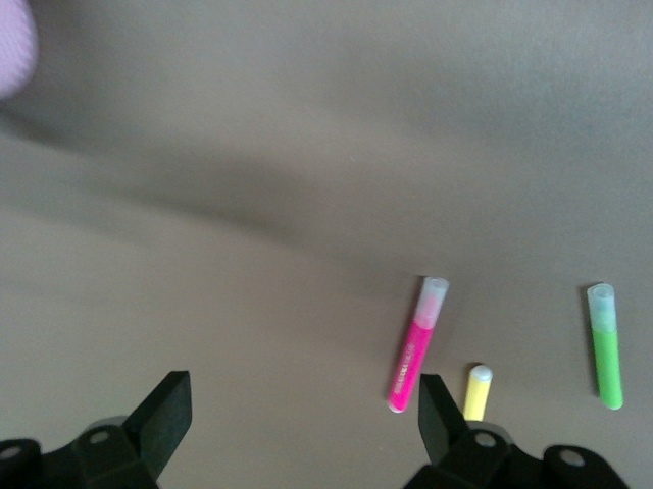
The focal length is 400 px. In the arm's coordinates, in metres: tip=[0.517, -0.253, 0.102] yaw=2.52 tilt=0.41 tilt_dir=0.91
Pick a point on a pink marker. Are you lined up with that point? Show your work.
Pink marker: pixel (434, 289)
Where the gripper would land: (315, 262)
Error right in the picture ≈ 0.079 m
Error up in the picture ≈ -0.021 m
Picture right, in the arm's axes = (cos(yaw), sin(yaw)) = (cos(2.52), sin(2.52)) = (-0.813, 0.582)
Picture up, in the arm's axes = (-sin(yaw), cos(yaw)) = (-0.582, -0.813)
Move = error right × picture right + error up × picture up = 0.079 × (-0.813, 0.582) + (-0.021) × (-0.582, -0.813) = (-0.052, 0.063) m
Goal = tip + move = (0.517, -0.253) + (-0.052, 0.063) = (0.465, -0.190) m
Distance to move = √((-0.052)² + 0.063²) = 0.082 m
Lined up (within 0.02 m)? 0.082 ≥ 0.02, so no
